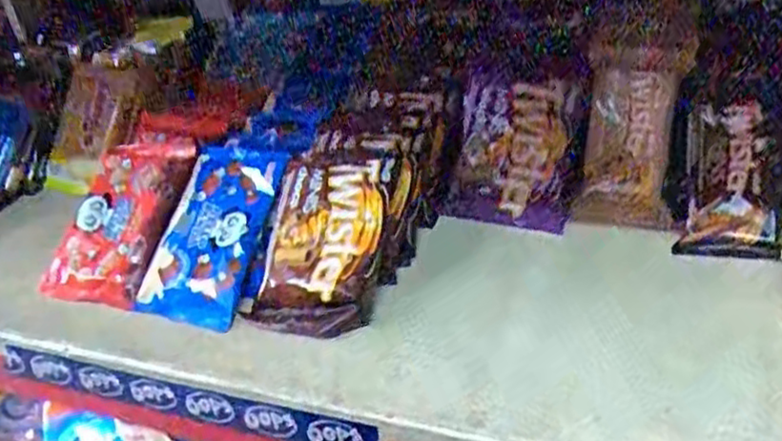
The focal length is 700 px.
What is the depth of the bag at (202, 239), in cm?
55.0
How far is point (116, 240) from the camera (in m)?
0.569
